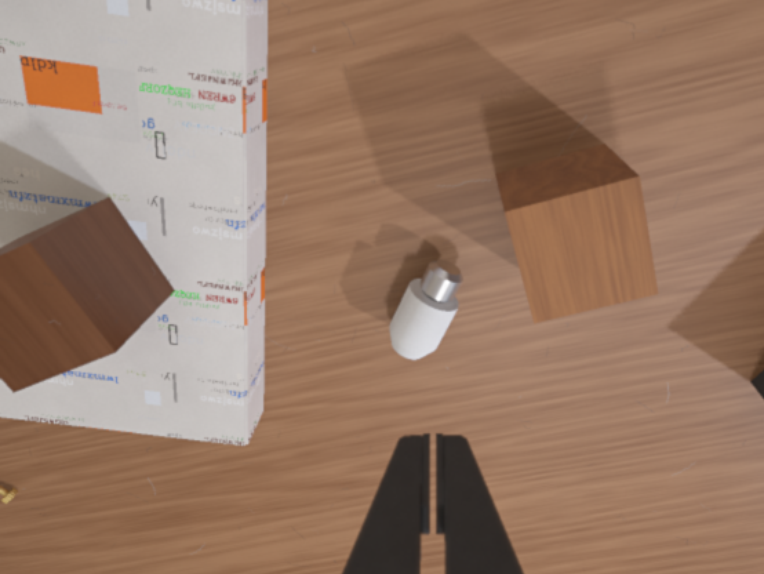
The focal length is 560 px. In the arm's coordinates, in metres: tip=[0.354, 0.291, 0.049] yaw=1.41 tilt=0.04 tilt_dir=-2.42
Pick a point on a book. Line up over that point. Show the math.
Book: pixel (155, 135)
Going straight down, the gripper lands at: (443, 214)
Offset right in the image ≈ -0.100 m
Offset up in the image ≈ 0.037 m
Image right, in the arm's axes = (cos(yaw), sin(yaw)) = (cos(1.41), sin(1.41)) = (0.160, 0.987)
Image up, in the arm's axes = (-sin(yaw), cos(yaw)) = (-0.987, 0.160)
Move = offset right · image right + offset up · image up = -0.100 · (0.160, 0.987) + 0.037 · (-0.987, 0.160) = (-0.053, -0.093) m
Target = tip + move = (0.354, 0.291) + (-0.053, -0.093) = (0.301, 0.198) m
Distance to move = √((-0.053)² + (-0.093)²) = 0.107 m
Lined up to begin with (within 0.02 m)? 0.107 ≥ 0.02, so no
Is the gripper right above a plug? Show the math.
Plug: pixel (426, 311)
Going straight down, the gripper lands at: (443, 214)
Offset right in the image ≈ -0.006 m
Offset up in the image ≈ -0.032 m
Image right, in the arm's axes = (cos(yaw), sin(yaw)) = (cos(1.41), sin(1.41)) = (0.160, 0.987)
Image up, in the arm's axes = (-sin(yaw), cos(yaw)) = (-0.987, 0.160)
Move = offset right · image right + offset up · image up = -0.006 · (0.160, 0.987) + (-0.032) · (-0.987, 0.160) = (0.031, -0.011) m
Target = tip + move = (0.354, 0.291) + (0.031, -0.011) = (0.385, 0.280) m
Distance to move = √(0.031² + (-0.011)²) = 0.033 m
Lined up (within 0.02 m)? 0.033 ≥ 0.02, so no
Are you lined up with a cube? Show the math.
Cube: pixel (578, 232)
Going straight down, the gripper lands at: (443, 214)
Offset right in the image ≈ 0.045 m
Offset up in the image ≈ 0.011 m (measured in the arm's xy plane; from this camera angle, the point appears below the landing spot)
Image right, in the arm's axes = (cos(yaw), sin(yaw)) = (cos(1.41), sin(1.41)) = (0.160, 0.987)
Image up, in the arm's axes = (-sin(yaw), cos(yaw)) = (-0.987, 0.160)
Move = offset right · image right + offset up · image up = 0.045 · (0.160, 0.987) + 0.011 · (-0.987, 0.160) = (-0.004, 0.046) m
Target = tip + move = (0.354, 0.291) + (-0.004, 0.046) = (0.350, 0.337) m
Distance to move = √((-0.004)² + 0.046²) = 0.046 m
Lined up (within 0.02 m)? 0.046 ≥ 0.02, so no
